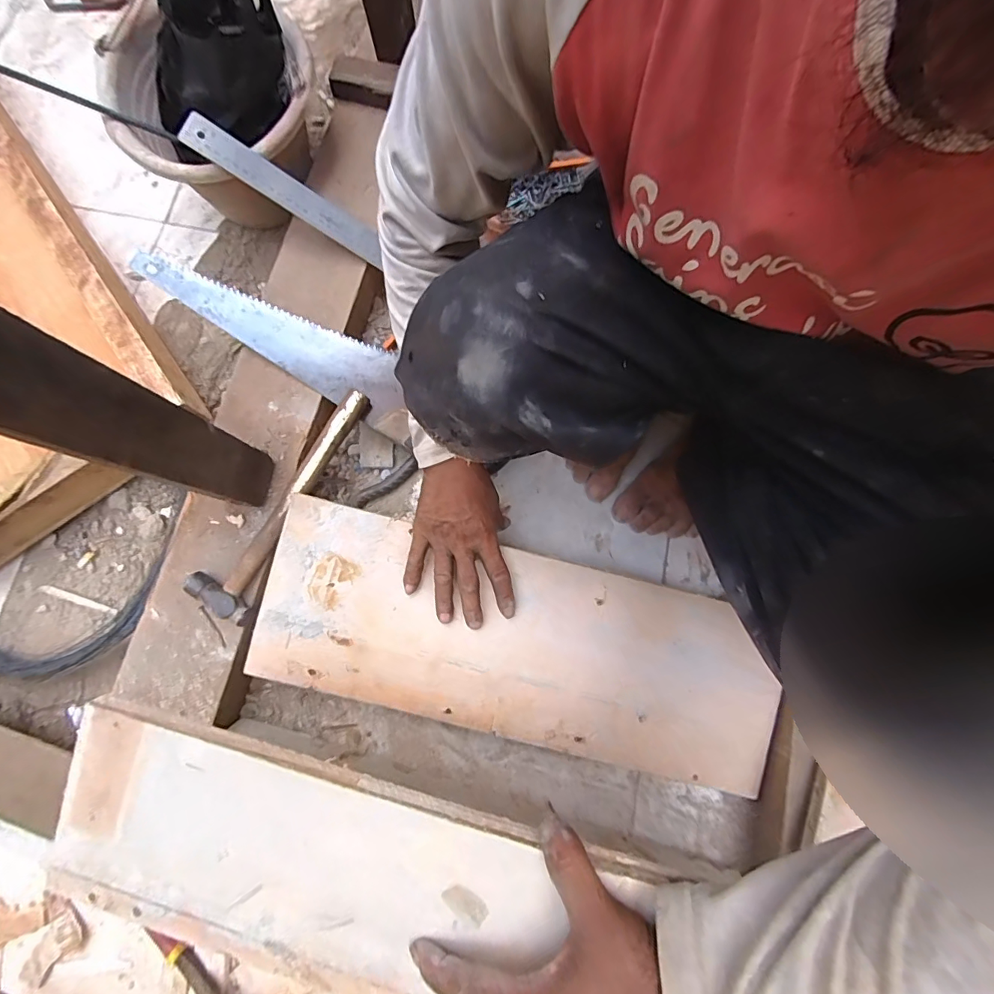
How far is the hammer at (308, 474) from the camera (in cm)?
53.2
